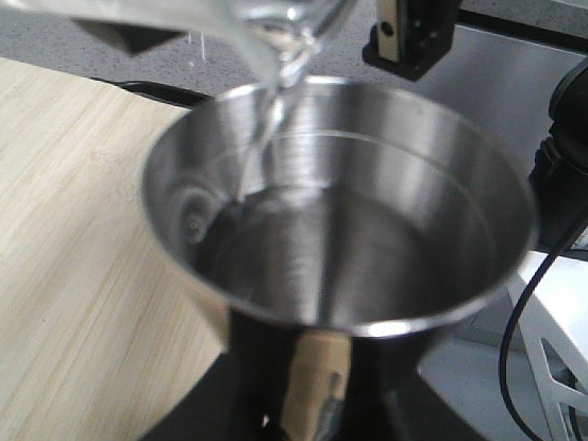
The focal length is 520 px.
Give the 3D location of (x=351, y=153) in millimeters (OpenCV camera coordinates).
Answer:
(13, -16, 121)

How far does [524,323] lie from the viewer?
1.492 feet

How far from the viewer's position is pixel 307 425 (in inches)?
3.05

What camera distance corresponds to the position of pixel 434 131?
0.11 metres

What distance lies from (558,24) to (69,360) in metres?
0.81

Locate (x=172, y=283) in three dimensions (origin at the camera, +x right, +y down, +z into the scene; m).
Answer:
(-0.055, 0.028, 0.240)

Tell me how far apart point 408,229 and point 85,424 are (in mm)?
140

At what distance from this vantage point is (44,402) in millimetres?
194

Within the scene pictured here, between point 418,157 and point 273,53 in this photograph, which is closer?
point 273,53

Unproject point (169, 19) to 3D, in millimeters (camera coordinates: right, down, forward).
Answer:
(-17, -28, 73)

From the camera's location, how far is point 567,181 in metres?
0.41

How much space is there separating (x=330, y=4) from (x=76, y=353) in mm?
175

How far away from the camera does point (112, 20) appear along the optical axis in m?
0.07

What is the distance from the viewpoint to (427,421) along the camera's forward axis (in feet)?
0.24

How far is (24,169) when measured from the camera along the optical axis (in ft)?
0.87

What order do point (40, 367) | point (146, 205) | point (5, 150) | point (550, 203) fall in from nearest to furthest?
point (146, 205)
point (40, 367)
point (5, 150)
point (550, 203)

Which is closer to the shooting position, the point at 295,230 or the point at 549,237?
the point at 295,230

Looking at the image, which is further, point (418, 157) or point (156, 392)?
point (156, 392)

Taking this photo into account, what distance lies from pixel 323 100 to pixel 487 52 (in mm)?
781

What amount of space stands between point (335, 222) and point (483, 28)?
767 mm

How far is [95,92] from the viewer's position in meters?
0.32

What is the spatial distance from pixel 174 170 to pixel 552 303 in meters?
0.41

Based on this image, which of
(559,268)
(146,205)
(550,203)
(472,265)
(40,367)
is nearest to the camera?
(146,205)
